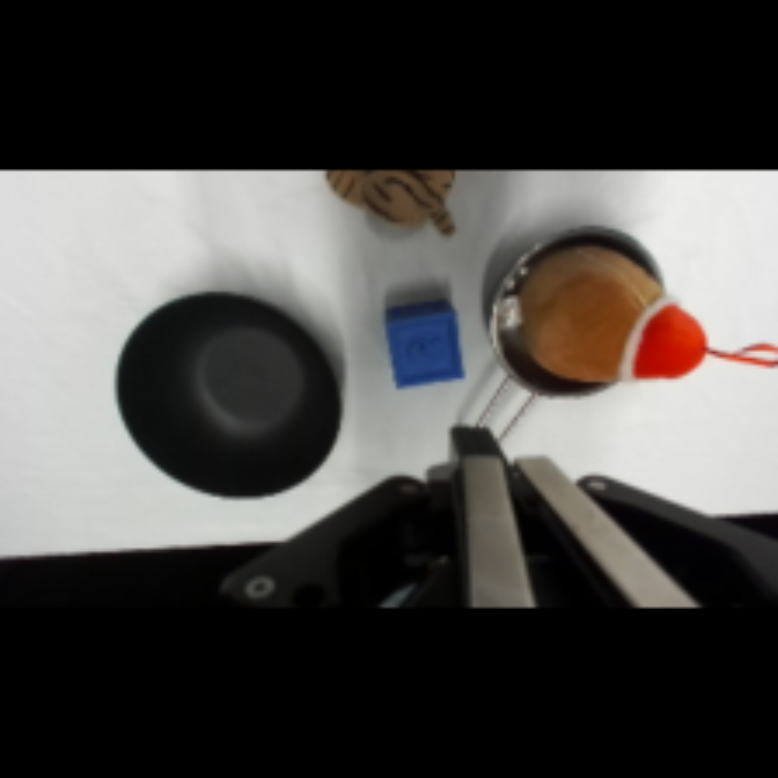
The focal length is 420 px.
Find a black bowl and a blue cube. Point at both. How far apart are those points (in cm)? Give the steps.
Black bowl: at (227, 394), depth ≈ 39.4 cm
Blue cube: at (425, 342), depth ≈ 33.2 cm
Offset across the image ≈ 18.5 cm
Depth offset = 39.4 − 33.2 = 6.2 cm
Distance = √(offset across the image² + depth offset²) = √(18.5² + 6.2²) = 19.5 cm
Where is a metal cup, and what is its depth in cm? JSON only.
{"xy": [512, 335], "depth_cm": 36.0}
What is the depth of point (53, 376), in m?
0.39
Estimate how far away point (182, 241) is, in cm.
34.7
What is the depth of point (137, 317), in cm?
36.9
